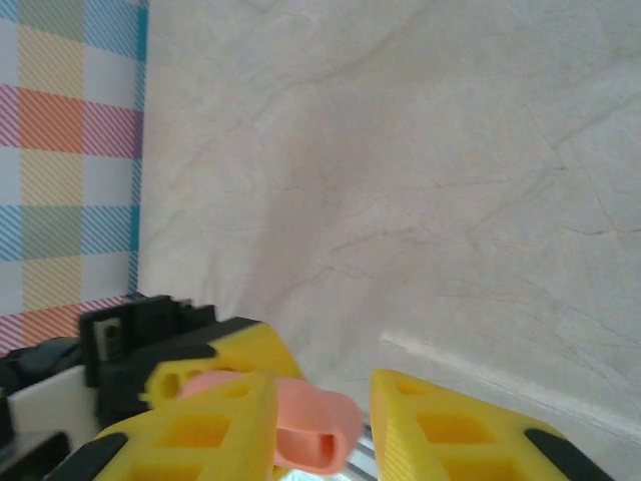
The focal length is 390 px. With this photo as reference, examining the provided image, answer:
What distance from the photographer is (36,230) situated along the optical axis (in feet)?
2.05

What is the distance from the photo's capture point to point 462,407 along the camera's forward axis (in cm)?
7.0

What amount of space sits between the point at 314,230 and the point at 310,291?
71mm

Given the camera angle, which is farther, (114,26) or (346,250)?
(114,26)

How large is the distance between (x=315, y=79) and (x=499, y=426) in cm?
42.8

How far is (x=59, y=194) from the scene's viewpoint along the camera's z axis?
640mm

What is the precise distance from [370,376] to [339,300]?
8.7 cm

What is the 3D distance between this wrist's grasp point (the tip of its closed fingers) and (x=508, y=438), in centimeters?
4.3

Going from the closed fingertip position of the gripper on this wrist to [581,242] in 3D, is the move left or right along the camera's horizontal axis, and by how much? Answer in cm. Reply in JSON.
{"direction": "right", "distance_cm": 19.7}

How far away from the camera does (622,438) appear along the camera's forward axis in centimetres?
28.4

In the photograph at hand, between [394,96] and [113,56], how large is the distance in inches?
21.21

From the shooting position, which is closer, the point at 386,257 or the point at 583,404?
the point at 583,404

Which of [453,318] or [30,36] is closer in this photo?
[453,318]

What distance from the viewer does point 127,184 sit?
2.382 feet

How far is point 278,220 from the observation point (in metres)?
0.48

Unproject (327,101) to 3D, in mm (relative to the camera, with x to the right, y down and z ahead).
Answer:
(12, -153, 428)

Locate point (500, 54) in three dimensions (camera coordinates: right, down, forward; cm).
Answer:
(15.0, -15.3, 31.8)

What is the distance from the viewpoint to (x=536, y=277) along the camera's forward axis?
1.024ft

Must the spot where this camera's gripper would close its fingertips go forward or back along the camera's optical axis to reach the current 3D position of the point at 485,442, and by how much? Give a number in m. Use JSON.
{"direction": "back", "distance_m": 0.030}

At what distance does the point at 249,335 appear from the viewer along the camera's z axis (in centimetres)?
16.9

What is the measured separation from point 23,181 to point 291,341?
484 millimetres

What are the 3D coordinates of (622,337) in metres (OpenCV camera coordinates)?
(0.220, 0.068, 0.280)

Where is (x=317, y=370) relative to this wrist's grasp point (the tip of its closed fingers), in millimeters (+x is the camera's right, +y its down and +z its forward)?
(1, 115, 369)

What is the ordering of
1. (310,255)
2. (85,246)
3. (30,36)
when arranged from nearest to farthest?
(310,255)
(30,36)
(85,246)

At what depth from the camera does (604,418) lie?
29.0cm

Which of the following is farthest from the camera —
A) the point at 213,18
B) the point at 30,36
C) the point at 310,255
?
the point at 30,36

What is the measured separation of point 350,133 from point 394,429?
0.38 meters
